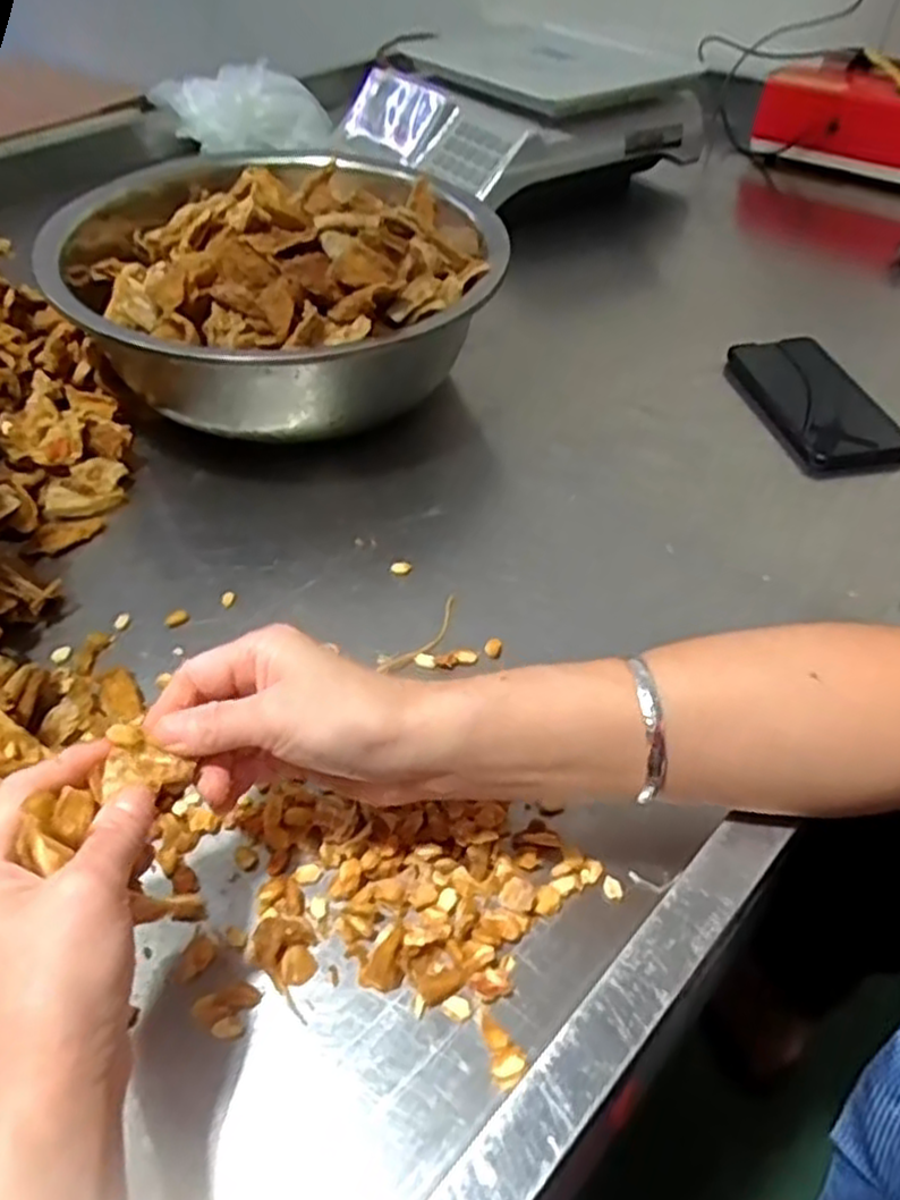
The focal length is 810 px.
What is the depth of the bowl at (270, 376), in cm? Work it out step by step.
Endpoints: (31, 264), (508, 264)
True span ≈ 38.2 cm
Apparent span = 508 - 31 = 477 px
Depth = focal length × true span / apparent span = 810 × 38.2 / 477 = 64.9 cm
